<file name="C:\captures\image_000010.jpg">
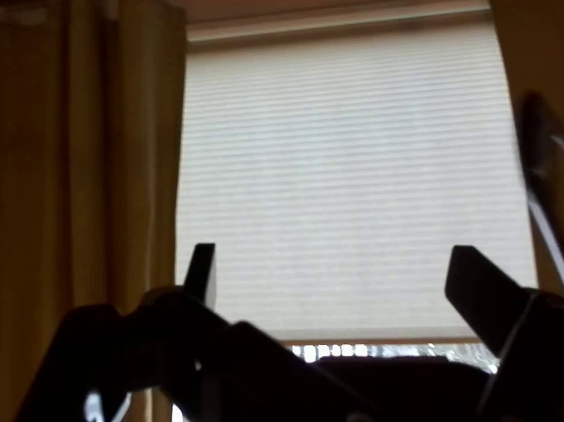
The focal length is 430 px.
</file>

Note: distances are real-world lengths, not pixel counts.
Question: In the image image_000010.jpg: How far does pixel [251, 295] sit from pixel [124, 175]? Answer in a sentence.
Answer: The vector from pixel [124, 175] to pixel [251, 295] has a length of 460 mm.

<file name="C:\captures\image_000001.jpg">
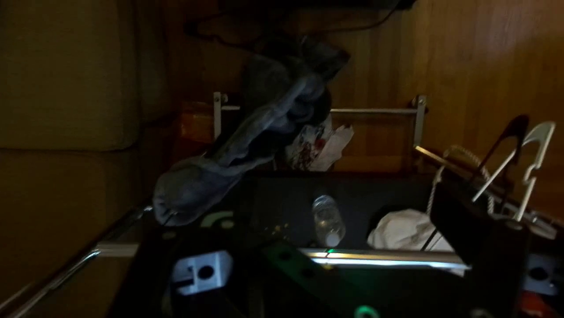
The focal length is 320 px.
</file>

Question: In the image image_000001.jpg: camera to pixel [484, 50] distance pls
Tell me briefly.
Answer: The depth of pixel [484, 50] is 1226 mm.

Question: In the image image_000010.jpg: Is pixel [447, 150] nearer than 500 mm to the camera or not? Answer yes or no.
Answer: no

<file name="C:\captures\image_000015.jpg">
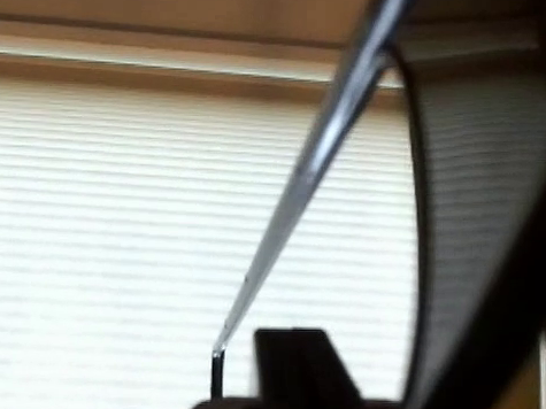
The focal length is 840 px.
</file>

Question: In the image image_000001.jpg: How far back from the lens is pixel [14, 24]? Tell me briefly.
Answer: Looking through the camera, pixel [14, 24] is about 710 mm away.

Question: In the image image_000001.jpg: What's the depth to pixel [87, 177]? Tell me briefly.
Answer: The camera sees pixel [87, 177] at a depth of 798 mm.

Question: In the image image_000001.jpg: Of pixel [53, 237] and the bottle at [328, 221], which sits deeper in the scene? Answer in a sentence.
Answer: Between pixel [53, 237] and the bottle at [328, 221], the greater distance from the camera belongs to pixel [53, 237].

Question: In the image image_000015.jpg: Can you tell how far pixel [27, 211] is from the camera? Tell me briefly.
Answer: Looking through the camera, pixel [27, 211] is about 1138 mm away.

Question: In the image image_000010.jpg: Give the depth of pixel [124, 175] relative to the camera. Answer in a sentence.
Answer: The estimated depth of pixel [124, 175] from the camera is 1062 mm.

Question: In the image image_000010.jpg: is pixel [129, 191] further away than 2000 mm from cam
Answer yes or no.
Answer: no

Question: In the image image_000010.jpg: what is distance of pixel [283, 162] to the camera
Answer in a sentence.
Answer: From where the picture was taken, pixel [283, 162] is about 1188 mm away.

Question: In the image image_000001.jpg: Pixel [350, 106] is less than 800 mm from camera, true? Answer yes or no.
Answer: no

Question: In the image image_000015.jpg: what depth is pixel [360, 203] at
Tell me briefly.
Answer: Measured from the camera, pixel [360, 203] is 1304 mm away.

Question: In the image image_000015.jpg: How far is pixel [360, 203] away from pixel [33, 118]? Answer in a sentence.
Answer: In the real scene, pixel [360, 203] and pixel [33, 118] are separated by 497 mm, point to point.

